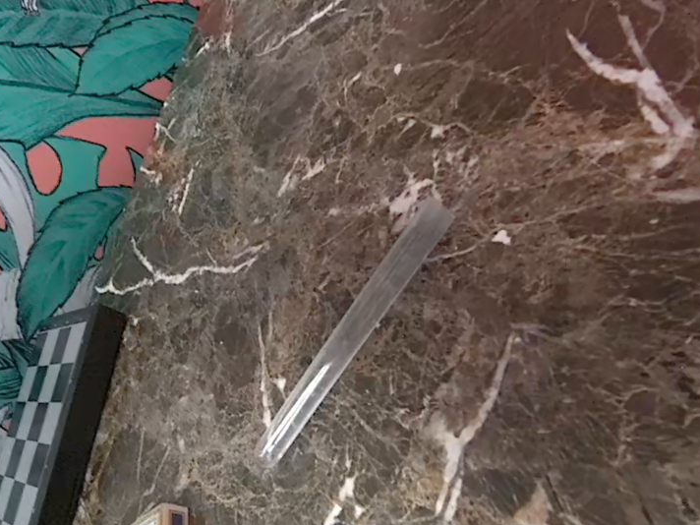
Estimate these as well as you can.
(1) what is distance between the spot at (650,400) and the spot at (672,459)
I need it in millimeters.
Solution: ~18 millimeters
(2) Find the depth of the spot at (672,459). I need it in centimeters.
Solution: ~20.3 centimeters
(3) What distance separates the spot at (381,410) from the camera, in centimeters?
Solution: ~29.0 centimeters
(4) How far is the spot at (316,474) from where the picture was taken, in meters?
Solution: ~0.306 meters
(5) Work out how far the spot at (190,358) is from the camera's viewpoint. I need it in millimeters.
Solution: ~431 millimeters
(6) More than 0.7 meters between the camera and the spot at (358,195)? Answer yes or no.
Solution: no
